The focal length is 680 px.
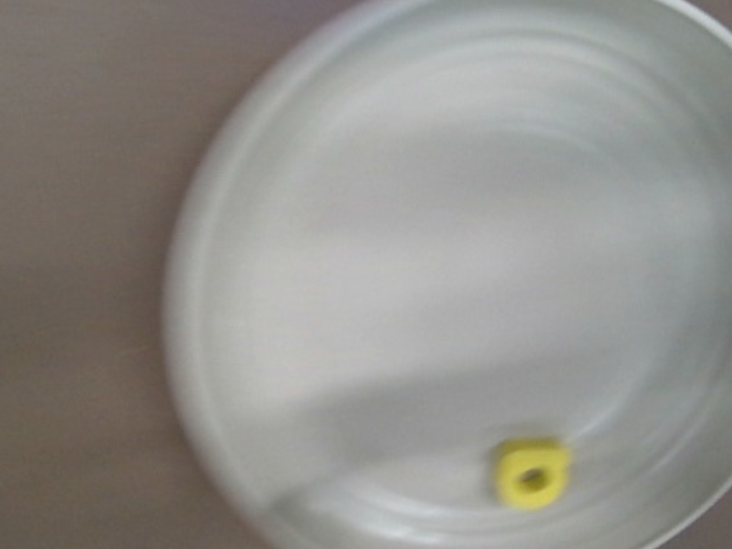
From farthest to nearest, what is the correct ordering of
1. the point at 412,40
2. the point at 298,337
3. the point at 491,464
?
1. the point at 491,464
2. the point at 298,337
3. the point at 412,40

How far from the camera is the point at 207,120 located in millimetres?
199

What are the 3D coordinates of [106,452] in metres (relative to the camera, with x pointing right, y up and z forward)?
(-0.086, -0.060, 0.224)

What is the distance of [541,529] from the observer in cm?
23.5

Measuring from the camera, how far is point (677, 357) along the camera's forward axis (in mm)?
224

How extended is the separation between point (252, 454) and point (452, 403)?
0.067 m

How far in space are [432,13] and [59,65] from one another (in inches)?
4.02

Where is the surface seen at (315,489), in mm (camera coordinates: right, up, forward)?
(-17, -72, 222)

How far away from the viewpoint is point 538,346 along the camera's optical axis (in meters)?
0.221

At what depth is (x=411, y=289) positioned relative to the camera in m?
0.211

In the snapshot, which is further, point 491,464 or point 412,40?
point 491,464

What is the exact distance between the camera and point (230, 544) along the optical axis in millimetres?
238

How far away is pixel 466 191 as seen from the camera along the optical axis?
0.204m

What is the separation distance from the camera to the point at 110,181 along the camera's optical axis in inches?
7.91

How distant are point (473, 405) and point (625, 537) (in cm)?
7.5

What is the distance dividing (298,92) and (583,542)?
181 millimetres

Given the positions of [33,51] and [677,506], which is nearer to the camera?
[33,51]
